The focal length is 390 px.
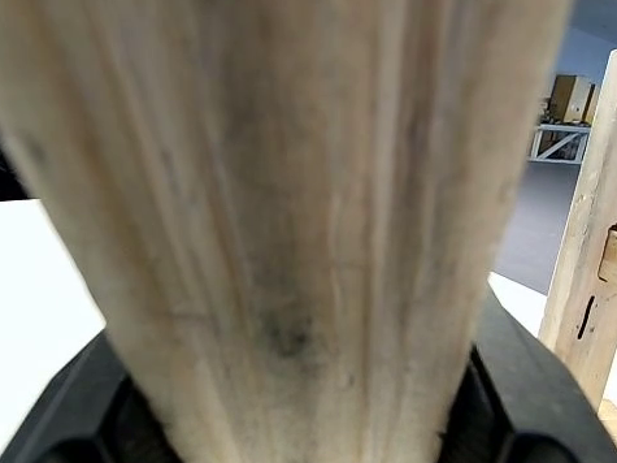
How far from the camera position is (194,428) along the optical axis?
0.062 m

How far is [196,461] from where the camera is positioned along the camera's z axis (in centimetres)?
6.5

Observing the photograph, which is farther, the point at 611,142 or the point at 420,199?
the point at 611,142

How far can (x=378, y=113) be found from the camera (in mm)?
45

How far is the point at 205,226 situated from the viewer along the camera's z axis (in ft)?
0.161

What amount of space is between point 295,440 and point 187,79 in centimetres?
5.5

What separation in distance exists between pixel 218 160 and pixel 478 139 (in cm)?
3.0

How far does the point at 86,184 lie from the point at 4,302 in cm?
37.6

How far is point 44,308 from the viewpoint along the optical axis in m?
0.328

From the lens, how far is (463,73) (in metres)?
0.044

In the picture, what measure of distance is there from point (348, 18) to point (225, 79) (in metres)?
0.014

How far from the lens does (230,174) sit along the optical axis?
0.154 ft

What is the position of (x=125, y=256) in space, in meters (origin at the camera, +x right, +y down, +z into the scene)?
(-0.024, 0.003, 0.050)

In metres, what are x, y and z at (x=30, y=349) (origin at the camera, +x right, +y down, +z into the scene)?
(-0.202, 0.085, 0.282)

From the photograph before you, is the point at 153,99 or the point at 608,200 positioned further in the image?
the point at 608,200

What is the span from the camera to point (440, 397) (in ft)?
0.200

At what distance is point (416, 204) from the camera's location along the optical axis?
4.9 centimetres

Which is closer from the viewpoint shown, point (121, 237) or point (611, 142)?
point (121, 237)

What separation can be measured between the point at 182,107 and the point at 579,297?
0.210 m

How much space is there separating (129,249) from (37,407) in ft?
0.102

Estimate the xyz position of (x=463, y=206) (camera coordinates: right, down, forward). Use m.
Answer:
(0.019, -0.003, 0.049)
